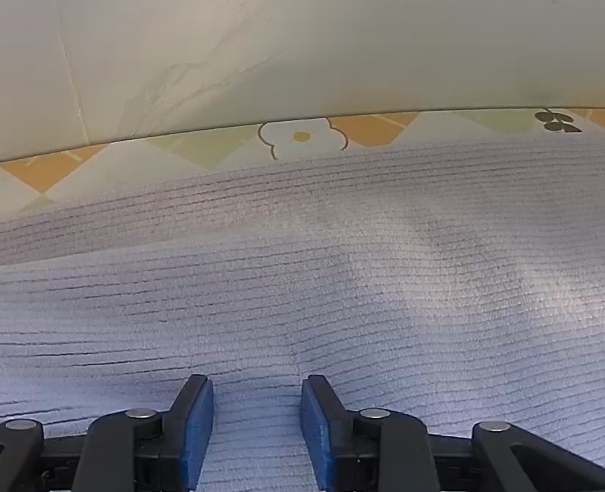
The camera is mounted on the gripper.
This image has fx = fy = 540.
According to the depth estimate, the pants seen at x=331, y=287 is eighteen centimetres from the camera.
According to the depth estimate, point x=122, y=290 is fifteen centimetres from the camera.
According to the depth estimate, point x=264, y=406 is fourteen centimetres from the camera.
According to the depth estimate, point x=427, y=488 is seven centimetres from the camera.
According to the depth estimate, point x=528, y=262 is nineteen centimetres from the camera.
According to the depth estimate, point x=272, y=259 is seventeen centimetres from the camera.
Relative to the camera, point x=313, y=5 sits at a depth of twenty-two centimetres.
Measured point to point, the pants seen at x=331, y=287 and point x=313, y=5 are twelve centimetres apart.
